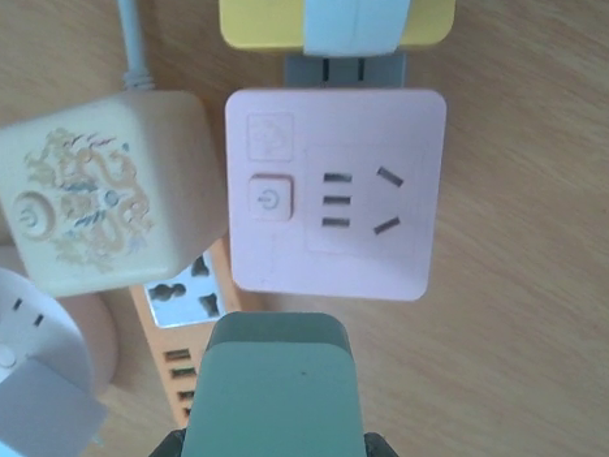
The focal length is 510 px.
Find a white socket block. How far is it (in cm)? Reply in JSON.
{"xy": [111, 189], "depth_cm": 14.9}
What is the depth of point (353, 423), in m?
0.074
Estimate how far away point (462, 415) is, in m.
0.258
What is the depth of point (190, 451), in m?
0.070
